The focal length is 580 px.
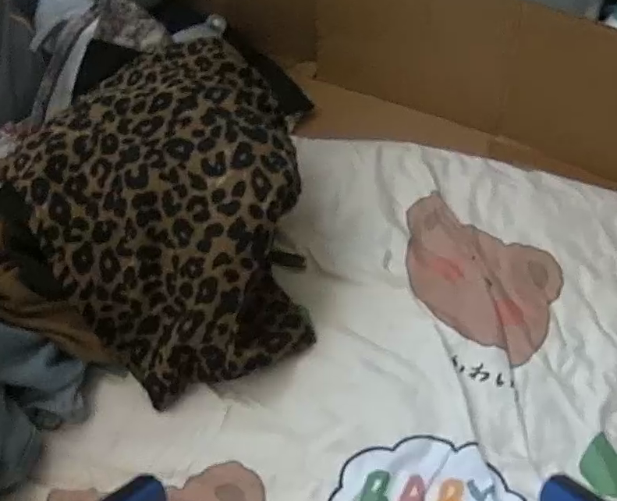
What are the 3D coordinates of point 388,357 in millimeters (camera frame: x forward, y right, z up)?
(565, 80, -106)

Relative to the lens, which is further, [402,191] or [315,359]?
[402,191]

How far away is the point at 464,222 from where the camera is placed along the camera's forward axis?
0.68 m

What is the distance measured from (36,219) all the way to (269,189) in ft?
0.71

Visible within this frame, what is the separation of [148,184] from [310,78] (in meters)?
0.48

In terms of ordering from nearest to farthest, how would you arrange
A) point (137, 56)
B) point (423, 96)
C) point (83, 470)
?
point (83, 470) < point (137, 56) < point (423, 96)

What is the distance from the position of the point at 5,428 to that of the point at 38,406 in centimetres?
4.5

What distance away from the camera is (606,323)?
582mm

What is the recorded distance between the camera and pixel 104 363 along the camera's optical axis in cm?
54.1

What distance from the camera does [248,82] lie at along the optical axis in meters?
0.63

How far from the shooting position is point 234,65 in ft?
2.05

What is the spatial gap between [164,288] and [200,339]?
0.06 metres

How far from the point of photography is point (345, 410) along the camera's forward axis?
1.747ft

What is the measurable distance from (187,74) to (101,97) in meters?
0.09

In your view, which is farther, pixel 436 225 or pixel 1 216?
pixel 436 225

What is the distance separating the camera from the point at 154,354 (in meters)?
0.54

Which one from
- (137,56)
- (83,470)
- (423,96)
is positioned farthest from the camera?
(423,96)

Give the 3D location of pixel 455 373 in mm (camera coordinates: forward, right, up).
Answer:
(554, 148, -122)

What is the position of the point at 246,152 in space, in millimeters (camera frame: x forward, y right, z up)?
(535, -59, 93)

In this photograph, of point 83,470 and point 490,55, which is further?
point 490,55

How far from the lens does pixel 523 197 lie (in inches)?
27.88

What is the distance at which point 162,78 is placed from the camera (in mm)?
576

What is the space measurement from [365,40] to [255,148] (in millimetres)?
371
